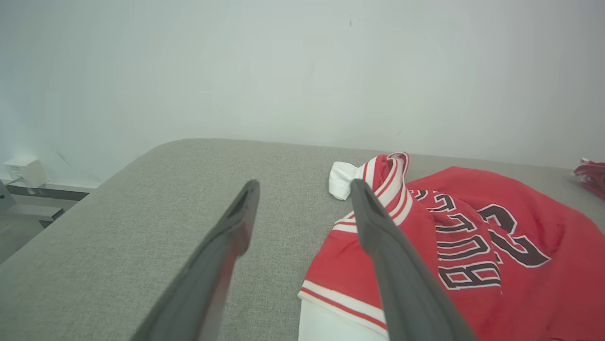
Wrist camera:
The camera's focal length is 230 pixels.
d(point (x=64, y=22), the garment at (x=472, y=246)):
91.3 cm
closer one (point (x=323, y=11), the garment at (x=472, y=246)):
The garment at (x=472, y=246)
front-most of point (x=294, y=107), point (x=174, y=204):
Point (x=174, y=204)
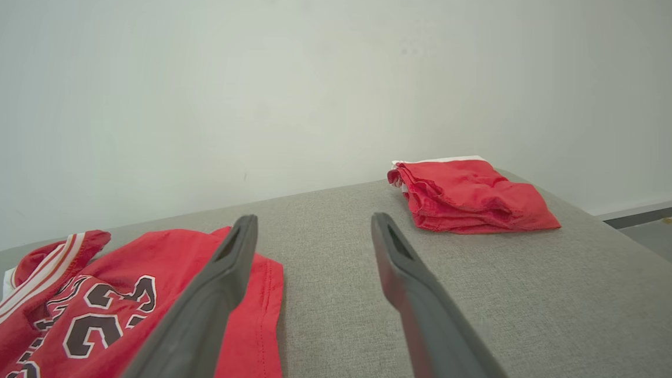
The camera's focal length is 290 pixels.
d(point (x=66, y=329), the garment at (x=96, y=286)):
4.8 cm
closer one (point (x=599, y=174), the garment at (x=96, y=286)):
The garment at (x=96, y=286)
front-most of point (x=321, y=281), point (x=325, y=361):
Point (x=325, y=361)
